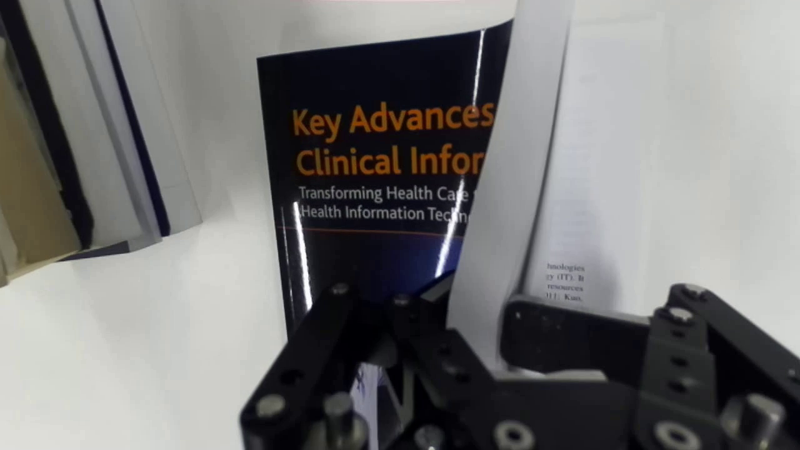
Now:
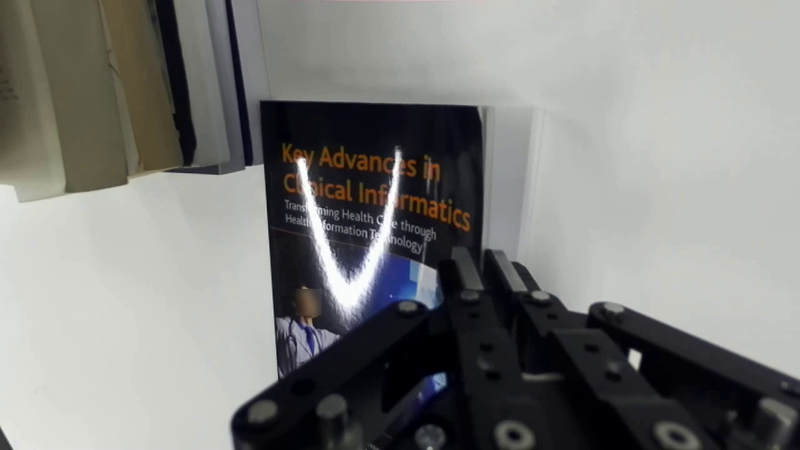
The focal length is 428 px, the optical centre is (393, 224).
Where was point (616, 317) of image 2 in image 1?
on the gripper
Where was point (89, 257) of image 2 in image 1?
out of view
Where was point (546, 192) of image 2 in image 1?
hidden
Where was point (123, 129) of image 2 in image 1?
out of view
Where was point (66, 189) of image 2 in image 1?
out of view
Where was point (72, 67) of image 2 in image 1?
out of view
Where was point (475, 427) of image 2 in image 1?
on the gripper
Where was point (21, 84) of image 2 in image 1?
out of view
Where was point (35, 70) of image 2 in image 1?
out of view
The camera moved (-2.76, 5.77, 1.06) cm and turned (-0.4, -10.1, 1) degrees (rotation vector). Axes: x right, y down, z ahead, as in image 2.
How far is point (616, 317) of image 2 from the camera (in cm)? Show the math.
In image 1: it moves with the camera, so can't triangulate
Depth by eye ≈ 11.6 cm
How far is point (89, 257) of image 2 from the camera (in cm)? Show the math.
In image 1: out of view, so can't triangulate
Depth by eye ≈ 40.1 cm
